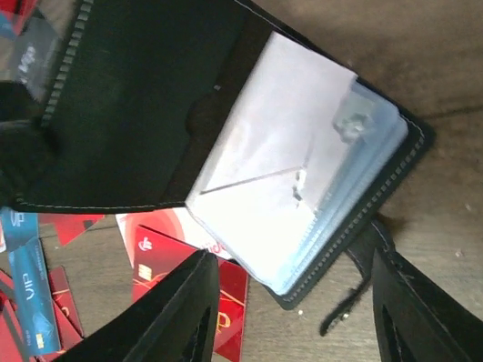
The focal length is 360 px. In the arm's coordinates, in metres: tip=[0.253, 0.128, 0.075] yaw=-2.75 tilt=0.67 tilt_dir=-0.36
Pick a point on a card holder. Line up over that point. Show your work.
Card holder: at (162, 47)
Where the gripper would land: (363, 229)
Gap right in the image ≈ -0.061 m
Gap up in the image ≈ 0.070 m
Image right, in the arm's axes = (cos(yaw), sin(yaw)) = (cos(-2.75), sin(-2.75)) = (-0.924, -0.382)
Image up, in the arm's axes = (-sin(yaw), cos(yaw)) = (0.382, -0.924)
Move = gap right × image right + gap up × image up = -0.061 × (-0.924, -0.382) + 0.070 × (0.382, -0.924) = (0.083, -0.041) m
Target = tip + move = (0.253, 0.128) + (0.083, -0.041) = (0.336, 0.087) m
Length of the move = √(0.083² + (-0.041)²) = 0.093 m
Lined up before the move (within 0.02 m)? 0.093 ≥ 0.02, so no
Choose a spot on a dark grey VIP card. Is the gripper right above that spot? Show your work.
Dark grey VIP card: at (35, 45)
Where the gripper would land: (363, 229)
Gap right in the image ≈ -0.261 m
Gap up in the image ≈ 0.110 m
Image right, in the arm's axes = (cos(yaw), sin(yaw)) = (cos(-2.75), sin(-2.75)) = (-0.924, -0.382)
Image up, in the arm's axes = (-sin(yaw), cos(yaw)) = (0.382, -0.924)
Move = gap right × image right + gap up × image up = -0.261 × (-0.924, -0.382) + 0.110 × (0.382, -0.924) = (0.283, -0.002) m
Target = tip + move = (0.253, 0.128) + (0.283, -0.002) = (0.536, 0.126) m
Length of the move = √(0.283² + (-0.002)²) = 0.283 m
Lined up (within 0.02 m)? 0.283 ≥ 0.02, so no
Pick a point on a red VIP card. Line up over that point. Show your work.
Red VIP card: at (160, 253)
Where the gripper would land: (363, 229)
Gap right in the image ≈ -0.124 m
Gap up in the image ≈ -0.030 m
Image right, in the arm's axes = (cos(yaw), sin(yaw)) = (cos(-2.75), sin(-2.75)) = (-0.924, -0.382)
Image up, in the arm's axes = (-sin(yaw), cos(yaw)) = (0.382, -0.924)
Move = gap right × image right + gap up × image up = -0.124 × (-0.924, -0.382) + (-0.030) × (0.382, -0.924) = (0.103, 0.075) m
Target = tip + move = (0.253, 0.128) + (0.103, 0.075) = (0.356, 0.203) m
Length of the move = √(0.103² + 0.075²) = 0.127 m
Lined up before the move (within 0.02 m)? 0.127 ≥ 0.02, so no
